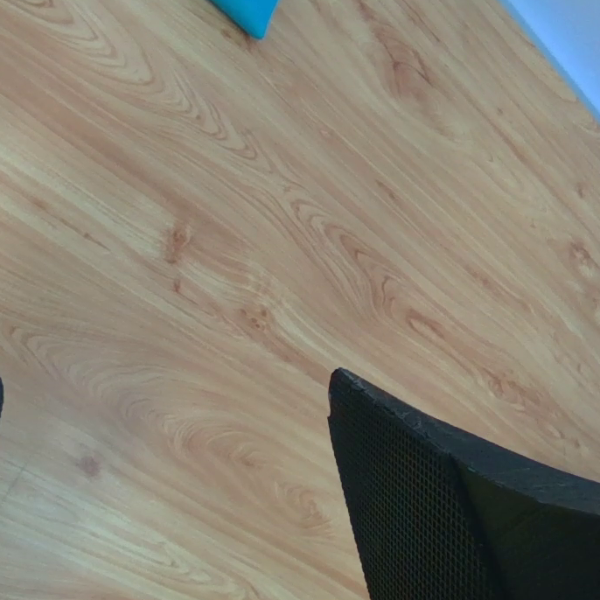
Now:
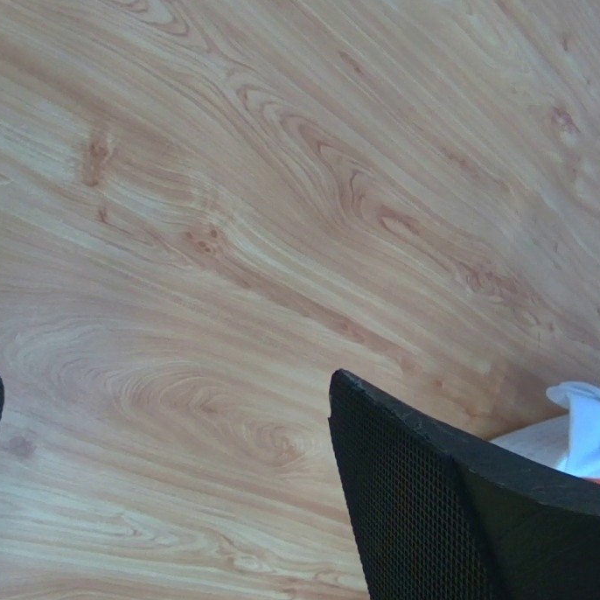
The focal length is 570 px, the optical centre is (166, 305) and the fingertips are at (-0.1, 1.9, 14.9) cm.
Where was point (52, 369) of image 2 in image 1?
[122, 404]
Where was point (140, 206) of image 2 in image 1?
[206, 284]
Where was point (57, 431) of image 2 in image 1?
[119, 457]
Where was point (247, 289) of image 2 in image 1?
[288, 363]
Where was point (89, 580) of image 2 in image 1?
out of view
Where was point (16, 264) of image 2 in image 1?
[106, 315]
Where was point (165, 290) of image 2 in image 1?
[220, 353]
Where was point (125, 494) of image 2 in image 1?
[168, 525]
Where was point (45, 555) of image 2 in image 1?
[95, 568]
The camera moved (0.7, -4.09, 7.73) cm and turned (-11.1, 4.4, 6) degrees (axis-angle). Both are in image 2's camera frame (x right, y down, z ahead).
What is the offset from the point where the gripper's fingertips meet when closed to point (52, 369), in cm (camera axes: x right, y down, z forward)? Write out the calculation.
In image 1: (122, 404)
Lens distortion: small
Without the rotation = (122, 404) rotated by (11.1, -4.4, -6) degrees = (83, 299)
Disparity in y = 299 - 369 = -70 px
Pixels from centre = 299 - 305 = -6 px
Depth = (focal length * move down - pixels from centre * move ahead) / disparity = (570 * (-4.09) - (-6) * 7.73) / (-70) = (-2331.3 - (-46.38)) / (-70) = -2284.92 / (-70) = 32.6 cm
Right of the camera = (x - centre x) * depth / focal length = (52 - 166) * 32.6 / 570 = -6.5 cm
Down from the camera = (y - centre y) * depth / focal length = (369 - 305) * 32.6 / 570 = 3.7 cm
From the fingertips = (right, down, depth) - fingertips = (-6.5, 3.7, 32.6) - (-0.1, 1.9, 14.9) = (-6.4, 1.8, 17.7) cm
Between the fingers? no
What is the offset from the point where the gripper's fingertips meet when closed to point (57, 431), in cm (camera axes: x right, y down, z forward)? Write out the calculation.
In image 1: (119, 457)
Lens distortion: small
Without the rotation = (119, 457) rotated by (11.1, -4.4, -6) degrees = (87, 350)
Disparity in y = 350 - 431 = -81 px
Pixels from centre = 350 - 305 = 45 px
Depth = (focal length * move down - pixels from centre * move ahead) / disparity = (570 * (-4.09) - 45 * 7.73) / (-81) = (-2331.3 - 347.85) / (-81) = -2679.15 / (-81) = 33.1 cm
Right of the camera = (x - centre x) * depth / focal length = (57 - 166) * 33.1 / 570 = -6.3 cm
Down from the camera = (y - centre y) * depth / focal length = (431 - 305) * 33.1 / 570 = 7.3 cm
From the fingertips = (right, down, depth) - fingertips = (-6.3, 7.3, 33.1) - (-0.1, 1.9, 14.9) = (-6.2, 5.4, 18.2) cm
Between the fingers? no
